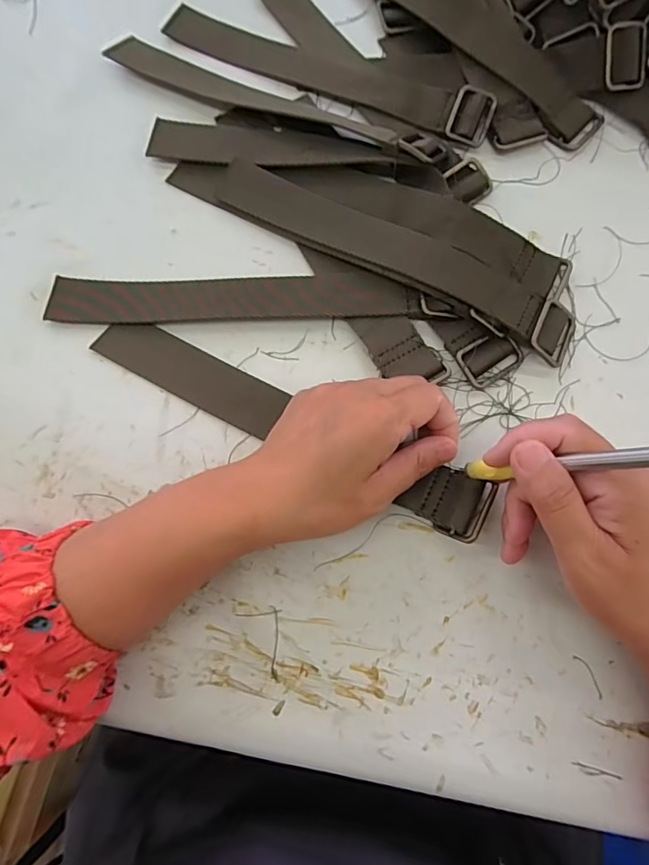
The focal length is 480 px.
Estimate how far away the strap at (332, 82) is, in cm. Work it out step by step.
Endpoints: (172, 17), (489, 122)
Actual size ≈ 26.6 cm
Size in the image = √((489 − 172)² + (122 − 17)²) = 334 px
Depth = focal length × actual size ÷ size in the image = 480 × 26.6 ÷ 334 = 38.2 cm
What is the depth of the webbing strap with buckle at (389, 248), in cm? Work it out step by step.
Endpoints: (178, 166), (567, 348)
Actual size ≈ 29.8 cm
Size in the image = √((567 − 178)² + (348 − 166)²) = 429 px
Depth = focal length × actual size ÷ size in the image = 480 × 29.8 ÷ 429 = 33.3 cm
